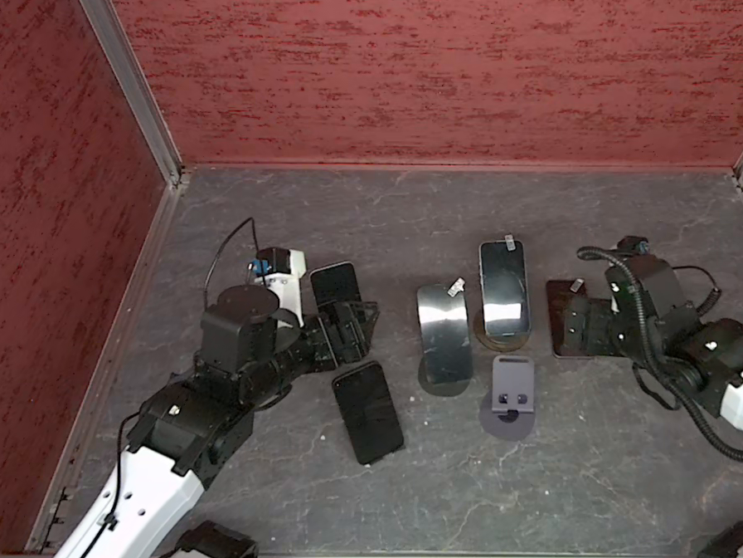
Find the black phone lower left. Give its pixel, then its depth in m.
(366, 392), 0.817 m
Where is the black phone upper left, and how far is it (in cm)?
(329, 285), 91.2 cm
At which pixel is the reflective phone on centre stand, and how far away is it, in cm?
(446, 368), 88.5 cm
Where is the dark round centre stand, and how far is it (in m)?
(447, 389), 0.924 m
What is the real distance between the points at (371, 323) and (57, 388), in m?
0.542
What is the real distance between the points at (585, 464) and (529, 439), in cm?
8.5
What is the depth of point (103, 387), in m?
0.975
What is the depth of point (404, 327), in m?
1.007
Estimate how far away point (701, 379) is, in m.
0.554
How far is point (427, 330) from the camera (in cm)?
89.6
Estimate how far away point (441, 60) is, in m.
1.055
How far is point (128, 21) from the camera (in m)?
1.015
